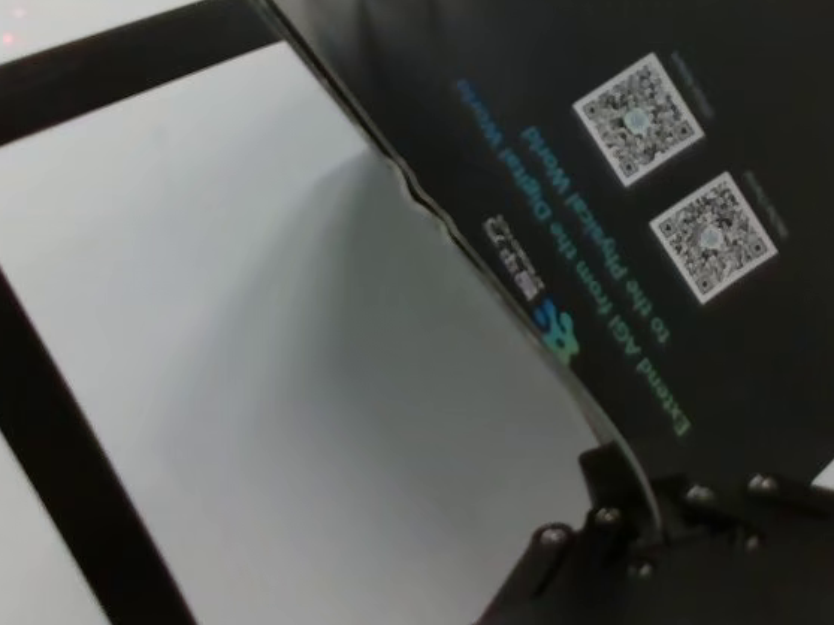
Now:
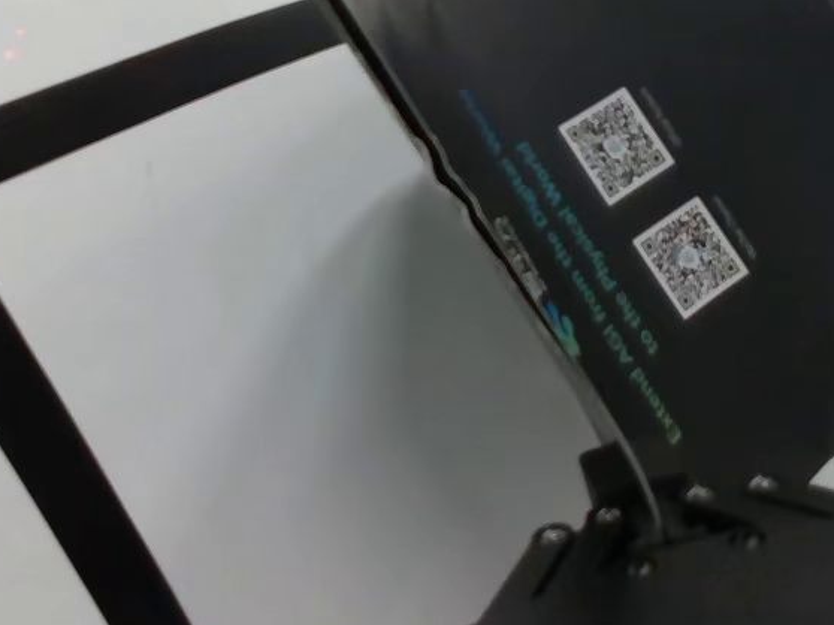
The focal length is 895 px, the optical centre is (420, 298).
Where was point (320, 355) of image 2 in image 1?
[333, 333]
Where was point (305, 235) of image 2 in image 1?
[318, 210]
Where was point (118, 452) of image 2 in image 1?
[123, 430]
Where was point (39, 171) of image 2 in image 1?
[43, 135]
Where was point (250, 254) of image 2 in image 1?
[261, 228]
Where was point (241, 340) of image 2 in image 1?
[251, 316]
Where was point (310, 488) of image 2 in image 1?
[321, 471]
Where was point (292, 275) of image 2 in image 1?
[304, 251]
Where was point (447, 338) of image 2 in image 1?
[463, 319]
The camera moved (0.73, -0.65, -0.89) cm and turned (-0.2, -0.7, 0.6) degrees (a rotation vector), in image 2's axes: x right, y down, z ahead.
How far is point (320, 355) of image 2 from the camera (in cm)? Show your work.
In image 1: (333, 333)
Lens distortion: small
Without the rotation = (333, 333) rotated by (0.2, 0.7, -0.6) degrees = (344, 331)
Shift in x = 344 − 320 = 24 px
Pixels from centre = 344 − 420 = -76 px
Depth = (focal length × move right − pixels from centre × move ahead) / shift = (895 × 0.73 − (-76) × (-0.89)) / 24 = (653.35 − 67.64) / 24 = 585.71 / 24 = 24.4 cm
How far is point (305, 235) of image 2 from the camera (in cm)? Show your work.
In image 1: (318, 210)
Lens distortion: small
Without the rotation = (318, 210) rotated by (0.2, 0.7, -0.6) degrees = (328, 208)
Shift in y = 208 − 235 = -27 px
Pixels from centre = 208 − 298 = -90 px
Depth = (focal length × move down − pixels from centre × move ahead) / shift = (895 × (-0.65) − (-90) × (-0.89)) / (-27) = (-581.75 − 80.1) / (-27) = -661.85 / (-27) = 24.5 cm
